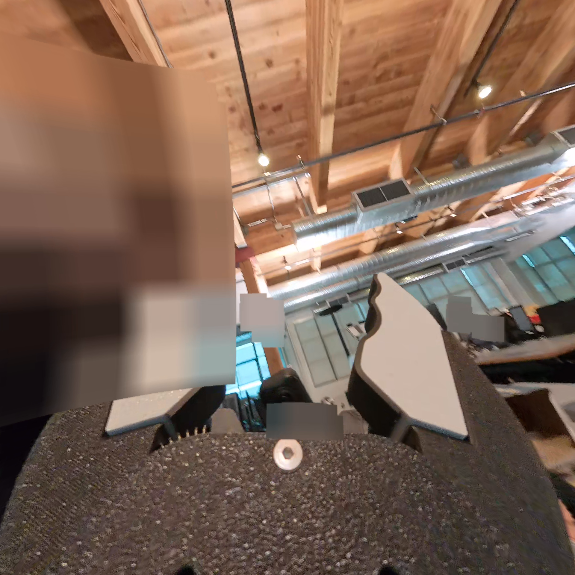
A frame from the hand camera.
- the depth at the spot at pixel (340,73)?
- Looks like 222.3 centimetres.
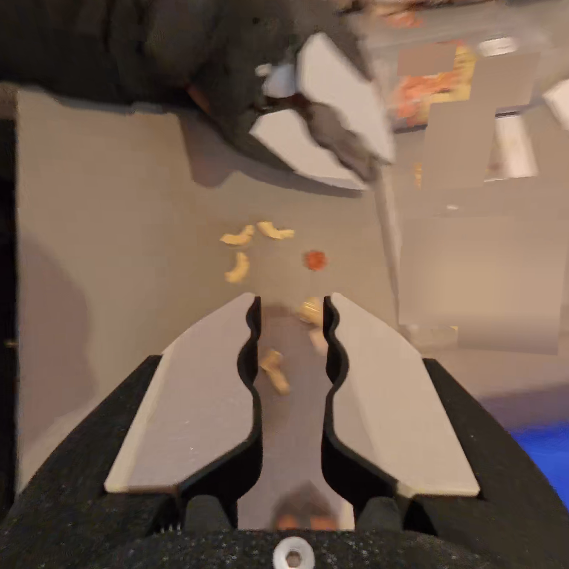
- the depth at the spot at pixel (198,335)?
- Looks like 10.1 centimetres.
